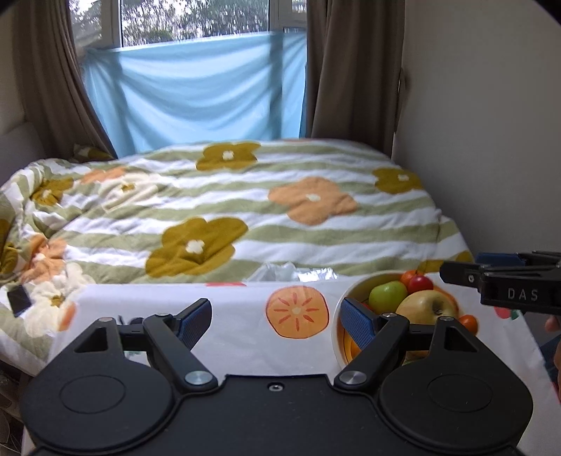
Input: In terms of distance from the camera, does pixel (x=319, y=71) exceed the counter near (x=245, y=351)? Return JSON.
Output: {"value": true}
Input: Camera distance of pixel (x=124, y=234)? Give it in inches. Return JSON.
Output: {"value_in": 29.6}
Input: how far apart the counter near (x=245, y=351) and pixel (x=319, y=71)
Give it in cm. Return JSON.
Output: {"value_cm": 138.9}
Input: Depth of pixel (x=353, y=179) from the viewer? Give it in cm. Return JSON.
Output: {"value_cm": 97.2}
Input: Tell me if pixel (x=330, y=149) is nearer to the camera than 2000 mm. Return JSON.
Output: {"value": true}
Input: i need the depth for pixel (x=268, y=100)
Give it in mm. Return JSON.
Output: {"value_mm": 1359}
